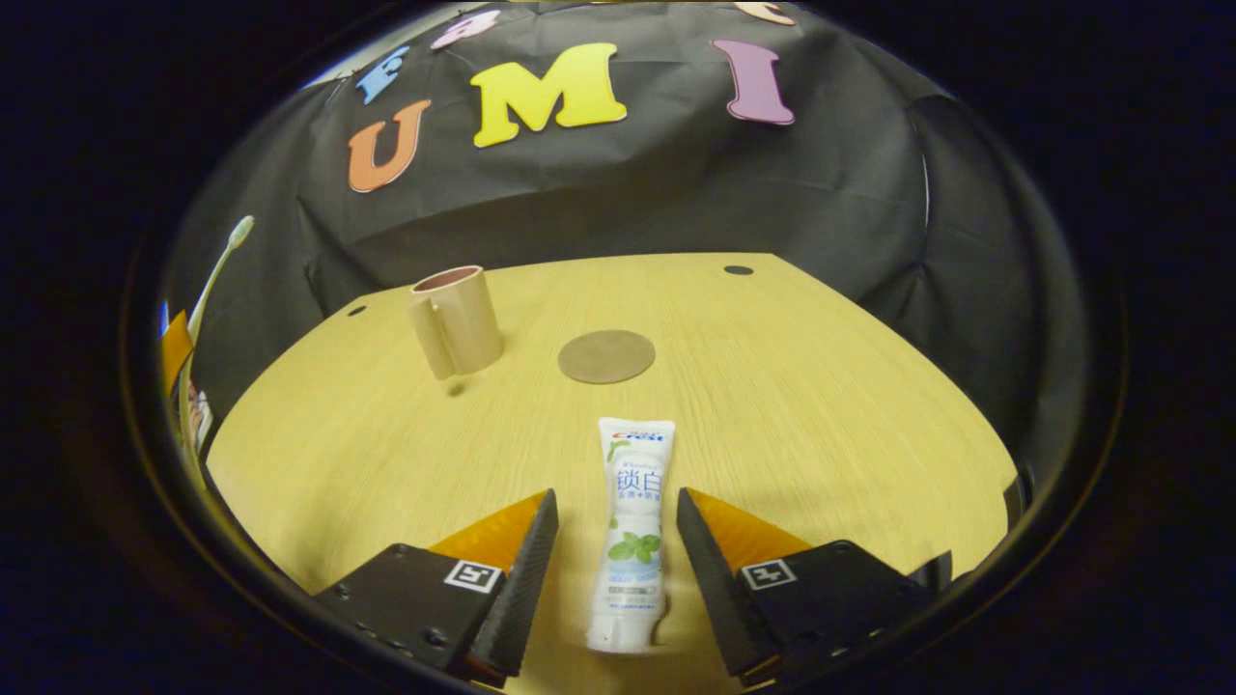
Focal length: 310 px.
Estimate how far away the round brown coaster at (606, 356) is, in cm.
28.8
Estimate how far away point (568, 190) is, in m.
0.544
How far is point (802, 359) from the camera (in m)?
0.253
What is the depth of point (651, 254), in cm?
60.9
